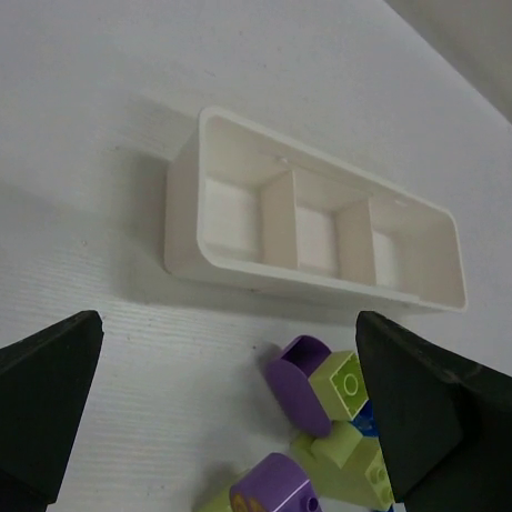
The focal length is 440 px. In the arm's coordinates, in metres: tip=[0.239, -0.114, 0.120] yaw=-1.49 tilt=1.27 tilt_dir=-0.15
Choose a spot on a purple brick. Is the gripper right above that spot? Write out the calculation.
Purple brick: at (274, 500)
Going straight down, the gripper lands at: (112, 355)
Offset right in the image ≈ 0.075 m
Offset up in the image ≈ -0.075 m
Image right, in the arm's axes = (cos(yaw), sin(yaw)) = (cos(-1.49), sin(-1.49)) = (0.081, -0.997)
Image up, in the arm's axes = (-sin(yaw), cos(yaw)) = (0.997, 0.081)
Move = offset right × image right + offset up × image up = 0.075 × (0.081, -0.997) + (-0.075) × (0.997, 0.081) = (-0.069, -0.081) m
New position = tip + move = (0.239, -0.114) + (-0.069, -0.081) = (0.170, -0.195) m
Length of the move = √((-0.069)² + (-0.081)²) = 0.106 m
Lined up (within 0.02 m)? 0.106 ≥ 0.02, so no
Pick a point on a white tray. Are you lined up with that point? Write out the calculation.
White tray: at (269, 216)
Going straight down, the gripper lands at: (112, 355)
Offset right in the image ≈ 0.105 m
Offset up in the image ≈ 0.110 m
Image right, in the arm's axes = (cos(yaw), sin(yaw)) = (cos(-1.49), sin(-1.49)) = (0.081, -0.997)
Image up, in the arm's axes = (-sin(yaw), cos(yaw)) = (0.997, 0.081)
Move = offset right × image right + offset up × image up = 0.105 × (0.081, -0.997) + 0.110 × (0.997, 0.081) = (0.118, -0.096) m
New position = tip + move = (0.239, -0.114) + (0.118, -0.096) = (0.357, -0.210) m
Length of the move = √(0.118² + (-0.096)²) = 0.152 m
Lined up (within 0.02 m)? 0.152 ≥ 0.02, so no
